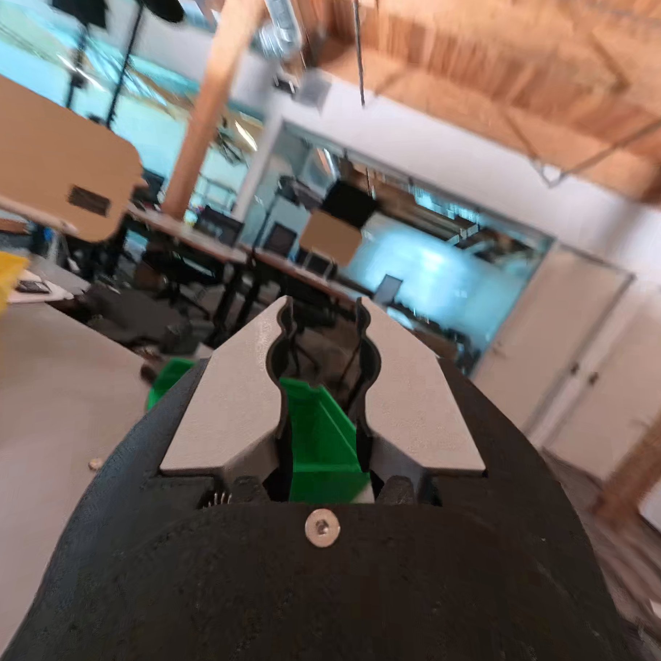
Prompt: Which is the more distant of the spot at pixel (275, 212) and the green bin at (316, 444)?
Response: spot at pixel (275, 212)

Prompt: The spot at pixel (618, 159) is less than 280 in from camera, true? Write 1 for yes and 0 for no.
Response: 1

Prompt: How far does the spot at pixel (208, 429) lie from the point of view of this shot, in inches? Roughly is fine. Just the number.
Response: 3

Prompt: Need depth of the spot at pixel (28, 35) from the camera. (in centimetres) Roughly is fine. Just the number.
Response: 404

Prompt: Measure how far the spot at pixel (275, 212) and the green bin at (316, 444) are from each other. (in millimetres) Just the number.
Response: 4032

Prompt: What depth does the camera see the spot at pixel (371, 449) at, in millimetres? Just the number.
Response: 73

